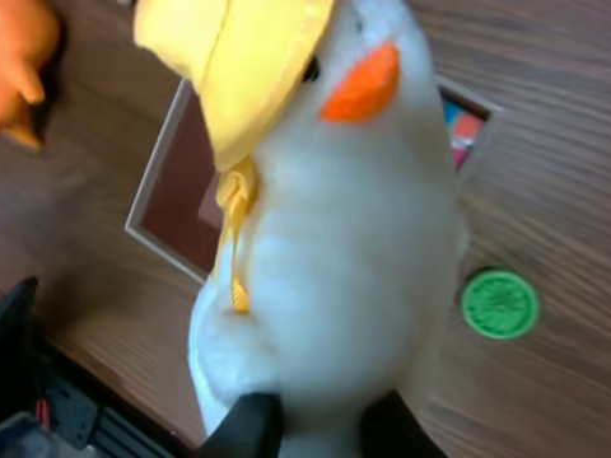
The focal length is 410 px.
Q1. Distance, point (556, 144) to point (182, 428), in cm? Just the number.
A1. 44.3

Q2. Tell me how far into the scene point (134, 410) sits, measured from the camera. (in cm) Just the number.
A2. 45.8

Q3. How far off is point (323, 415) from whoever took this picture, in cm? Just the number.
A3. 7.8

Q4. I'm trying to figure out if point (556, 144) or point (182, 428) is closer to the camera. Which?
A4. point (556, 144)

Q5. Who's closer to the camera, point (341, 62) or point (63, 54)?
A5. point (341, 62)

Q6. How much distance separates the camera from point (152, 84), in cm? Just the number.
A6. 40.6

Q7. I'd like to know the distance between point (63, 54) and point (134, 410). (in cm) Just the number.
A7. 39.2

